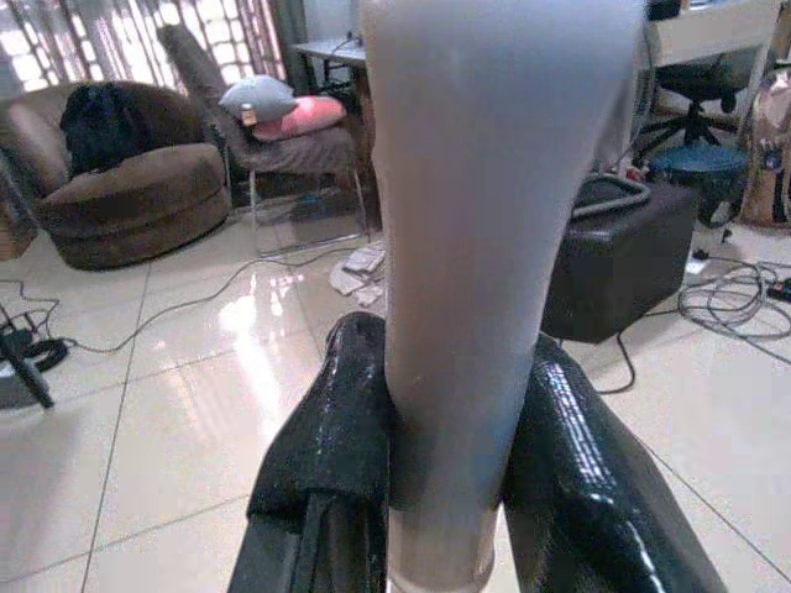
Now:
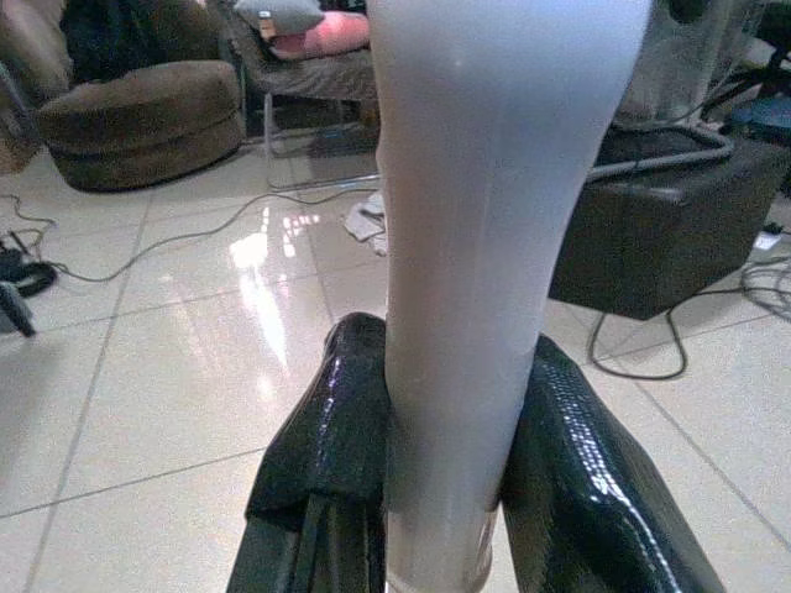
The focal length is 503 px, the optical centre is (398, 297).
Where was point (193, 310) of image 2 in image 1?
[196, 372]
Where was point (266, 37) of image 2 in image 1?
[248, 125]
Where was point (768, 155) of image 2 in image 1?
[684, 195]
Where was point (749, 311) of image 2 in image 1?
[686, 328]
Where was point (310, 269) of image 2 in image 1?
[299, 325]
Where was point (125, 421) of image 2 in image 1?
[145, 475]
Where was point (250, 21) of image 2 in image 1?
[233, 113]
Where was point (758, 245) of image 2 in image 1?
[689, 270]
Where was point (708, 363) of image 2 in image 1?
[654, 375]
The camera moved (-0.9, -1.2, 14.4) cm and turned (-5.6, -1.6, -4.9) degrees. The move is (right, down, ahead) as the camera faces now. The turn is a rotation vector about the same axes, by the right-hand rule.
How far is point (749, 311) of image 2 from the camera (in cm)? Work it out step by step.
Match in image 1: (686, 328)
Lens distortion: small
With the camera's turn undone = (686, 328) rotated by (5.6, 1.6, 4.9) degrees = (702, 304)
Parallax in x = 702 - 749 = -47 px
Pixels from centre = 702 - 398 = 304 px
Depth = (focal length · move right - pixels from centre · move ahead) / parallax = (503 · (-0.9) - 304 · 14.4) / (-47) = (-452.7 - 4377.6) / (-47) = -4830.3 / (-47) = 102.8 cm
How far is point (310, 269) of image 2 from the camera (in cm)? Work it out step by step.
Match in image 1: (299, 325)
Lens distortion: small
With the camera's turn undone = (299, 325) rotated by (5.6, 1.6, 4.9) degrees = (314, 268)
Parallax in x = 314 - 310 = 4 px, too small to triangulate
Depth by eye ≈ 128.7 cm
